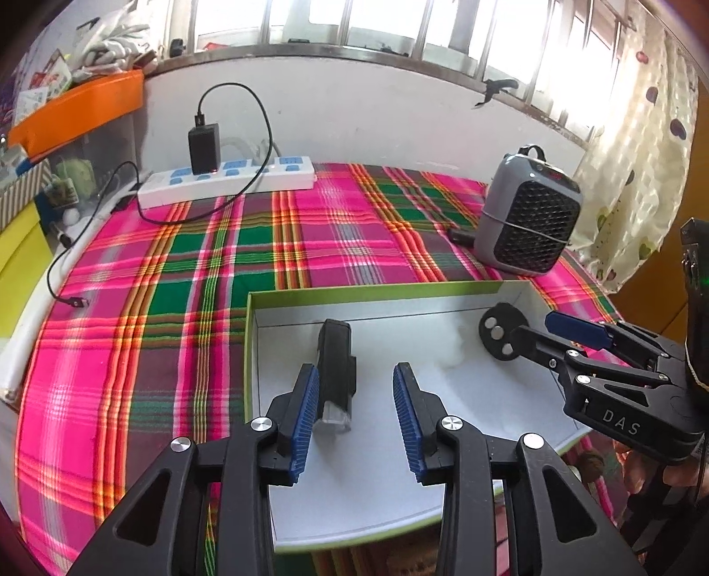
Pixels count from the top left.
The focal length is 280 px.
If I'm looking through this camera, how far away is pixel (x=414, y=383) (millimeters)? ~96 mm
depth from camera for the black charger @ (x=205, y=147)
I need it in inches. ~11.3 in
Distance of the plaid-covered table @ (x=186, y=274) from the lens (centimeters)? ~21.3 cm
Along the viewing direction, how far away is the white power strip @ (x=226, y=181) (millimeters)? ~308 mm
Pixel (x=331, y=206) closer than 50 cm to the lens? yes
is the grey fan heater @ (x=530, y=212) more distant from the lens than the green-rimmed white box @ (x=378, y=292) yes
